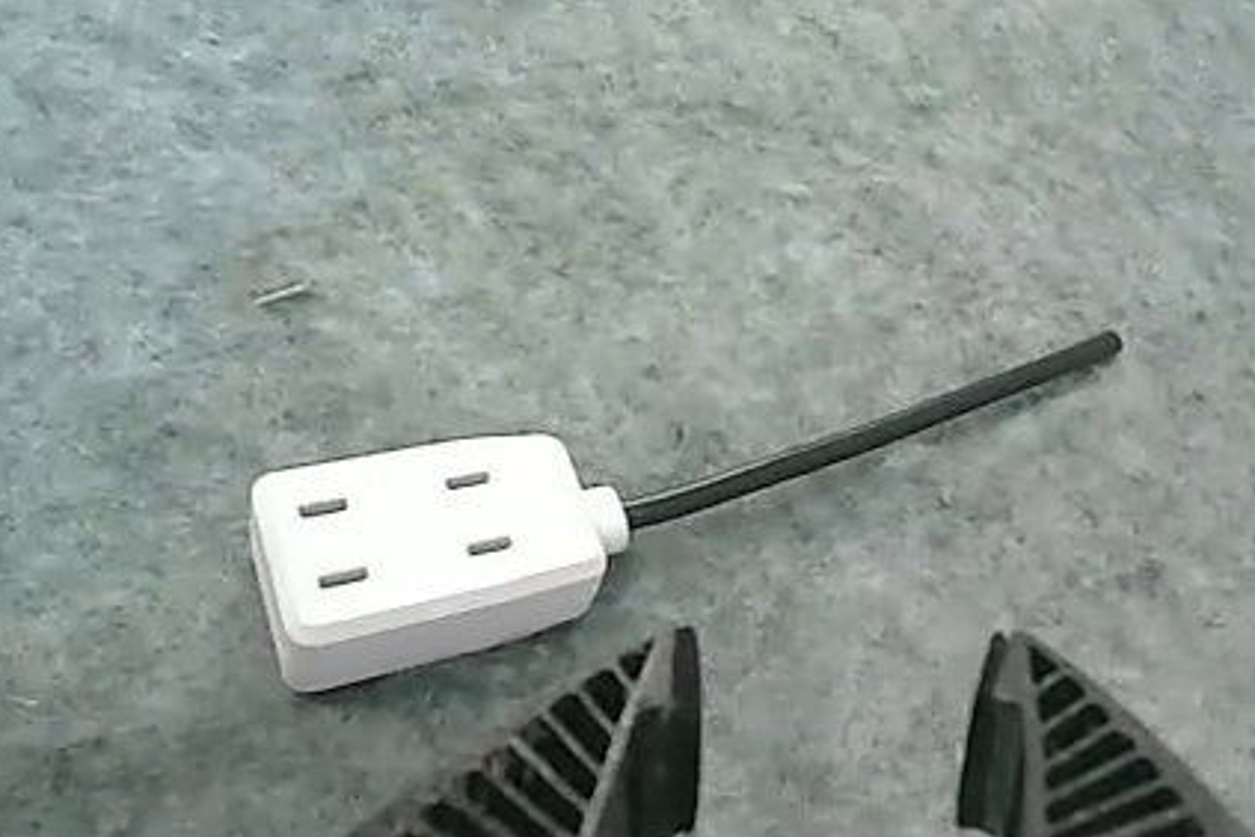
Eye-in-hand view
The outlet block is approximately 3 cm in width.
The object referred to as the outlet block is roughly 6 cm long.
The outlet block lies at roughly 20 cm from the camera.
